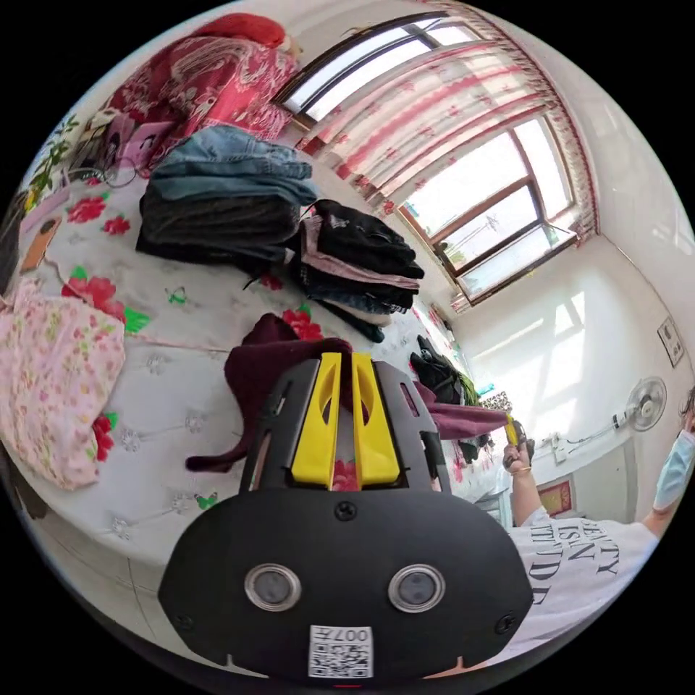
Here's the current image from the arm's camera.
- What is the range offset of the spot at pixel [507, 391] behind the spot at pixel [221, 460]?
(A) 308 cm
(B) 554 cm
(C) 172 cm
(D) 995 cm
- (C) 172 cm
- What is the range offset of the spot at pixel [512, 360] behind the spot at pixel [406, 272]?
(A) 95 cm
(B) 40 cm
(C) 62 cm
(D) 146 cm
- (D) 146 cm
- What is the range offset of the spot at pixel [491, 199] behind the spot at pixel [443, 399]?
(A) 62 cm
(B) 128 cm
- (A) 62 cm
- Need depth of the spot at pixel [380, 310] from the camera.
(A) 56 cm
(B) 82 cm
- (B) 82 cm
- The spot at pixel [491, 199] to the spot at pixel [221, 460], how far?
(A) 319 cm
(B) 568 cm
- (A) 319 cm
